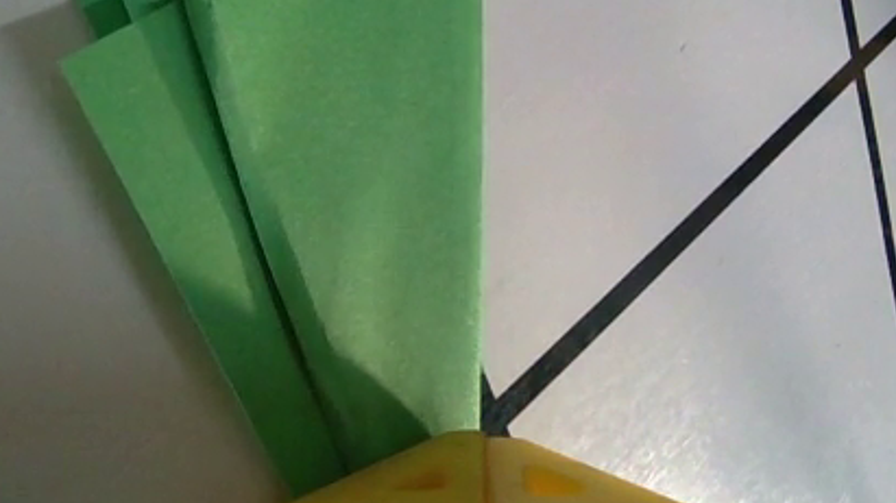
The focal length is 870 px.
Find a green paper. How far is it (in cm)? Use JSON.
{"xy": [138, 83], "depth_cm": 7.0}
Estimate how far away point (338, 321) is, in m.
0.083
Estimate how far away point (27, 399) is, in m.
0.066
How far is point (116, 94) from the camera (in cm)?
6.9
